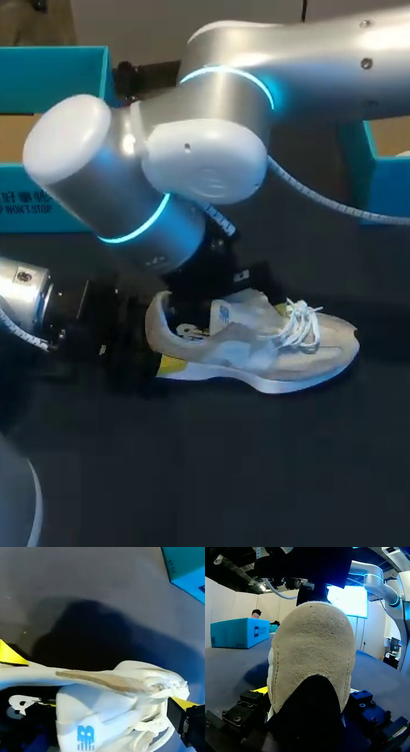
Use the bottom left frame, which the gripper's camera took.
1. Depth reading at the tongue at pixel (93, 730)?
Around 2.8 inches
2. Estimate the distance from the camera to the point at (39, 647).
Around 5.8 inches
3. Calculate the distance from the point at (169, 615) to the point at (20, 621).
Around 10.8 inches
